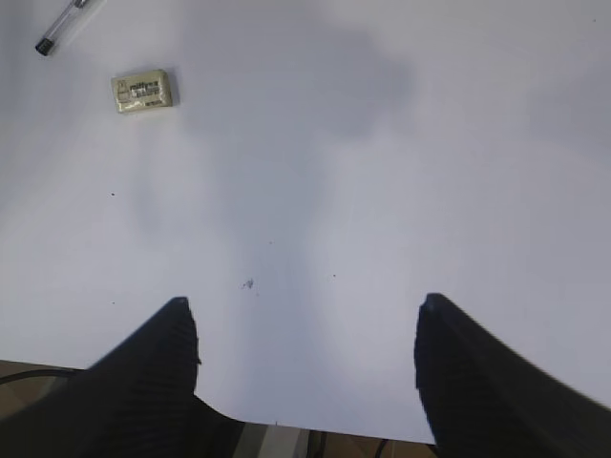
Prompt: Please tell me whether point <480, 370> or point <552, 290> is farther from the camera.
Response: point <552, 290>

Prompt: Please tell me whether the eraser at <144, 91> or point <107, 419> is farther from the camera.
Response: the eraser at <144, 91>

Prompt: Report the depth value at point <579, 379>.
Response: 0.302 m

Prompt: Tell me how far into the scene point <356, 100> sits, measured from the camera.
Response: 0.289 m

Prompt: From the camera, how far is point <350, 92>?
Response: 0.288 m

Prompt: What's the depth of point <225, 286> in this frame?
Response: 0.313 m

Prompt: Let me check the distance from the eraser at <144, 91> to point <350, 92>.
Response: 0.126 m

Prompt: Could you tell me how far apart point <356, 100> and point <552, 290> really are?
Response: 0.170 m

